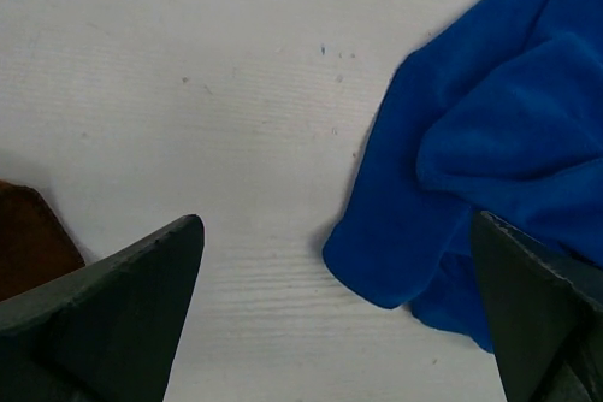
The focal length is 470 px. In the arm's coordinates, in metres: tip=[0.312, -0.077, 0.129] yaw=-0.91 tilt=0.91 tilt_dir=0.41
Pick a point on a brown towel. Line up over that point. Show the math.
Brown towel: pixel (22, 249)
Spot straight below the gripper: (280, 193)
Offset right in the image: about -0.118 m
Offset up in the image: about -0.023 m
Image right, in the arm's axes = (cos(yaw), sin(yaw)) = (cos(-0.91), sin(-0.91)) = (0.614, -0.790)
Image up, in the arm's axes = (-sin(yaw), cos(yaw)) = (0.790, 0.614)
Move = offset right * image right + offset up * image up = -0.118 * (0.614, -0.790) + (-0.023) * (0.790, 0.614) = (-0.091, 0.079) m
Target = tip + move = (0.312, -0.077) + (-0.091, 0.079) = (0.221, 0.002) m
Length of the move = sqrt((-0.091)^2 + 0.079^2) = 0.121 m
Lined up before the move (within 0.02 m)? 0.121 >= 0.02, so no
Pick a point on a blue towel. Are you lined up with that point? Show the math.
Blue towel: pixel (519, 117)
Spot straight below the gripper: (280, 193)
Offset right in the image: about 0.125 m
Offset up in the image: about 0.042 m
Image right, in the arm's axes = (cos(yaw), sin(yaw)) = (cos(-0.91), sin(-0.91)) = (0.614, -0.790)
Image up, in the arm's axes = (-sin(yaw), cos(yaw)) = (0.790, 0.614)
Move = offset right * image right + offset up * image up = 0.125 * (0.614, -0.790) + 0.042 * (0.790, 0.614) = (0.110, -0.073) m
Target = tip + move = (0.312, -0.077) + (0.110, -0.073) = (0.422, -0.150) m
Length of the move = sqrt(0.110^2 + (-0.073)^2) = 0.132 m
Lined up (within 0.02 m)? 0.132 >= 0.02, so no
